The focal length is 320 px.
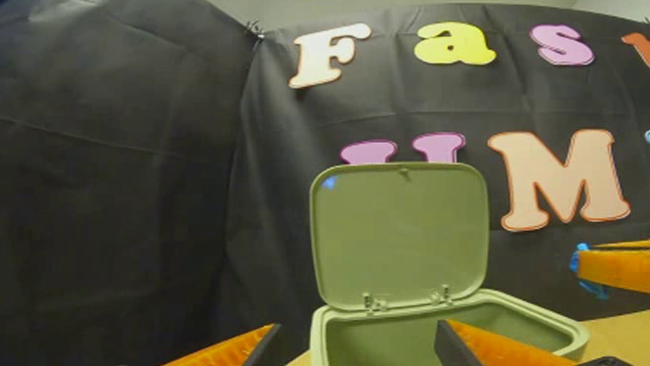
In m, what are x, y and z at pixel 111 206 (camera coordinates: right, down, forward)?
(-0.458, 0.047, 0.543)

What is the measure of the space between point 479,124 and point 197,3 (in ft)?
3.08

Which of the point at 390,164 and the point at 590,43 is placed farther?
the point at 590,43

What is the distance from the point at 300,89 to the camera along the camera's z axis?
90.0 centimetres

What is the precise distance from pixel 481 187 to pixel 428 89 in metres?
0.52

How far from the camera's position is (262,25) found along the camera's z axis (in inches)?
49.60

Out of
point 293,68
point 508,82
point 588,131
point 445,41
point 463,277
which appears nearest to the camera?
point 463,277

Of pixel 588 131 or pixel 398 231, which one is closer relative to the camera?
pixel 398 231

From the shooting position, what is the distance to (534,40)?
0.65 meters

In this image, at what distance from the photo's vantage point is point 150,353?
0.54 m

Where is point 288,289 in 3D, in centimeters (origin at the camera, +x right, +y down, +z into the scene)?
(-10.9, 34.1, 82.8)

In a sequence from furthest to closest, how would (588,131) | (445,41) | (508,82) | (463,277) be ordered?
(445,41) > (508,82) > (588,131) > (463,277)

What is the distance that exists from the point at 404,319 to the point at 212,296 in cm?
66.9

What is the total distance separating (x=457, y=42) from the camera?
73.7 centimetres

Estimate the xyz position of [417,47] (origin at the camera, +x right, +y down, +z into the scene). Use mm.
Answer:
(253, -447, 779)

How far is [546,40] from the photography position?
62.8cm

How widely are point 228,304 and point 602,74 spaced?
4.394 ft

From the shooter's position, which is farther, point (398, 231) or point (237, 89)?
point (237, 89)

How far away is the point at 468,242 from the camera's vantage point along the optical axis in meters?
0.30

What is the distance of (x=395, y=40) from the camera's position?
31.86 inches

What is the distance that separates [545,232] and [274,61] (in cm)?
99.2

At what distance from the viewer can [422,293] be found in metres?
0.30

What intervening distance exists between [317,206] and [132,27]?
0.74m
